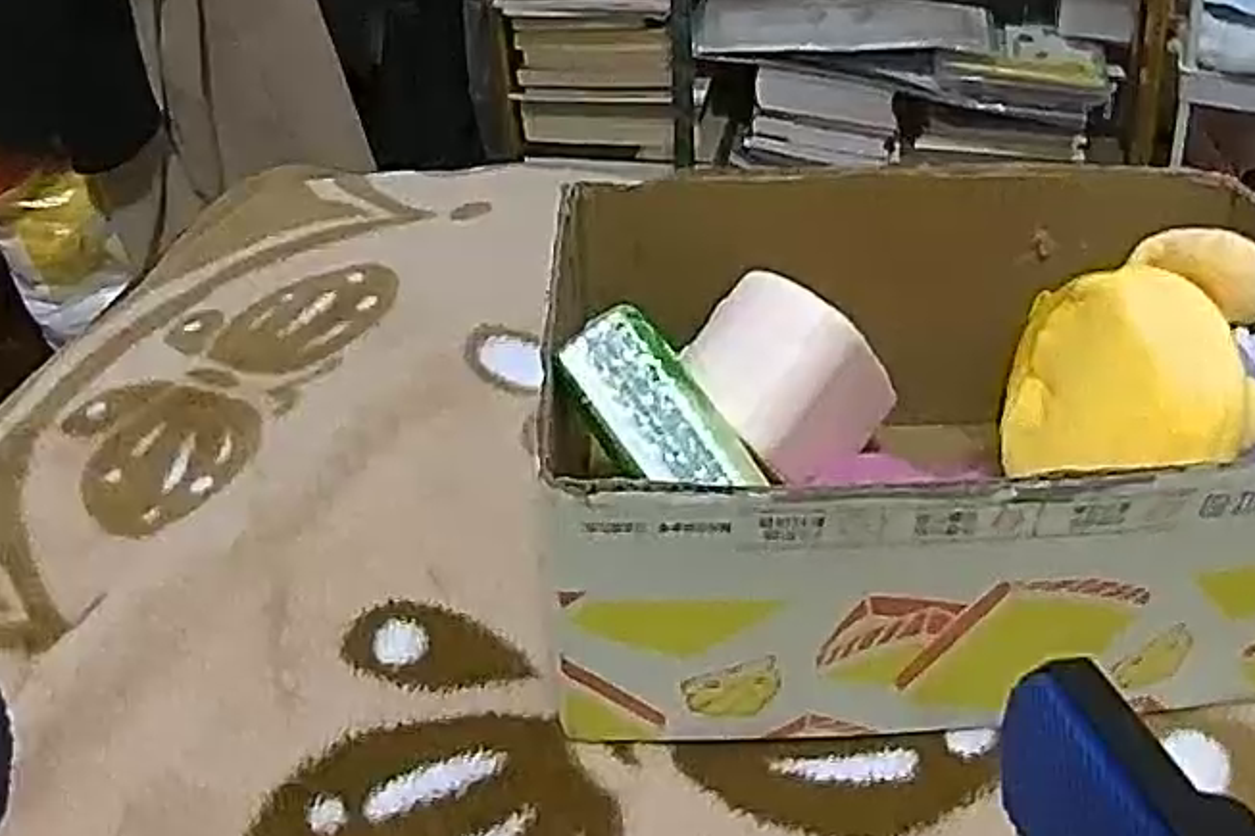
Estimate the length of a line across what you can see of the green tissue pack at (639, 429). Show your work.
Actual span: about 3.2 cm
Opposite edges: (603, 457), (701, 385)
Span in the image = sqrt((701 - 603)^2 + (457 - 385)^2) = 122 px
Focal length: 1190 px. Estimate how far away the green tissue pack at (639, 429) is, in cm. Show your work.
Distance from the camera = focal length * actual span / span in the image = 1190 * 3.2 / 122 = 31.2 cm
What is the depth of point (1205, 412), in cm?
25.9
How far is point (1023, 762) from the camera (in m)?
0.100
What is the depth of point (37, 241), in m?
1.207
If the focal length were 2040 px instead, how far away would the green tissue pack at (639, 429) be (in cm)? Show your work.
Distance from the camera = focal length * actual span / span in the image = 2040 * 3.2 / 122 = 53.5 cm
